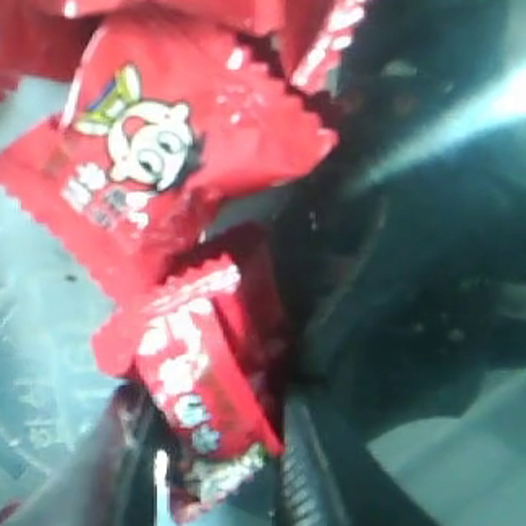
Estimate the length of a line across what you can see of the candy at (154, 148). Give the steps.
Actual span ≈ 3.3 cm
Edges: (64, 239), (248, 55)
Span in the image = √((248 − 64)² + (239 − 55)²) = 260 px
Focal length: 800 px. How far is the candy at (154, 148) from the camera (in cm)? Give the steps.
Depth = focal length × actual span ÷ span in the image = 800 × 3.3 ÷ 260 = 10.2 cm
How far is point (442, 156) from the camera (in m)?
0.108
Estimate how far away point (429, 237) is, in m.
0.111
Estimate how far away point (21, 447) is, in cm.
13.6
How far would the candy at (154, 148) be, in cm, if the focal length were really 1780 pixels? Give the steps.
Depth = focal length × actual span ÷ span in the image = 1780 × 3.3 ÷ 260 = 22.6 cm
